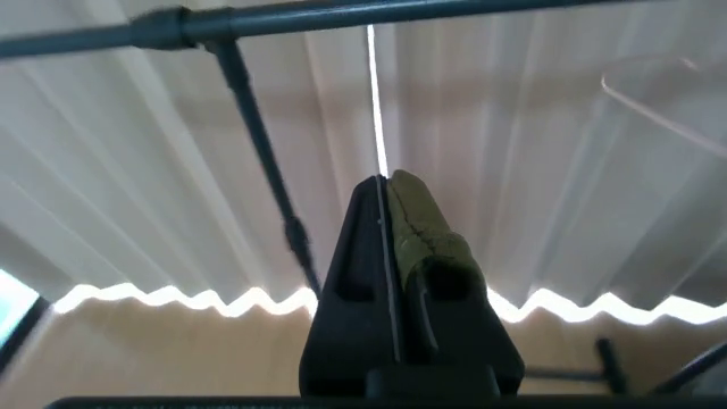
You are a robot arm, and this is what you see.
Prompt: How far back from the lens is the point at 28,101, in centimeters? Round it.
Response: 75

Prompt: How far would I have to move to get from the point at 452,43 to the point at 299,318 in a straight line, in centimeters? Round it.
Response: 102

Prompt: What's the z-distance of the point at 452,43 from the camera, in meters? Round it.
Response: 0.58

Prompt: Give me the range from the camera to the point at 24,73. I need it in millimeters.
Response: 697

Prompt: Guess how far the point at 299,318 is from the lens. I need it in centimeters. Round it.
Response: 128

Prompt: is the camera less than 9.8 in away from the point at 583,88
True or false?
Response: False.

